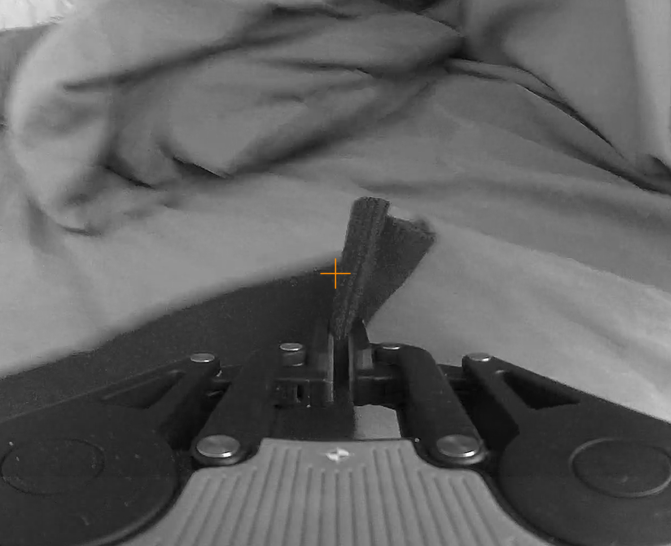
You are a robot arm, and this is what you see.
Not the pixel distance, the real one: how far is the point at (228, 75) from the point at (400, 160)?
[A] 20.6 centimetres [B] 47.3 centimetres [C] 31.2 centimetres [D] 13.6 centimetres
D
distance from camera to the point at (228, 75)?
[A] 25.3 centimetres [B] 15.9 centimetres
A
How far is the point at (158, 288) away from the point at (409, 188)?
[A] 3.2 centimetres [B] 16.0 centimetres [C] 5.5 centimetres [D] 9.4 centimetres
B
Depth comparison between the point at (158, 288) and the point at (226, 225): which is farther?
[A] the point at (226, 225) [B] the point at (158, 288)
A
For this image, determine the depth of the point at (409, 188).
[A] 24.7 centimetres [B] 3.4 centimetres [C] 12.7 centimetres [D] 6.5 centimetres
A
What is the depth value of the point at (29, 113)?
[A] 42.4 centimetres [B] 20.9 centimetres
B
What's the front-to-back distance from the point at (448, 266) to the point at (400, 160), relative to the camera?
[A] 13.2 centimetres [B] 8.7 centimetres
B
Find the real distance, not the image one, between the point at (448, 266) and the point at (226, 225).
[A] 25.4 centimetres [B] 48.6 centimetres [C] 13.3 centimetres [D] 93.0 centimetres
C
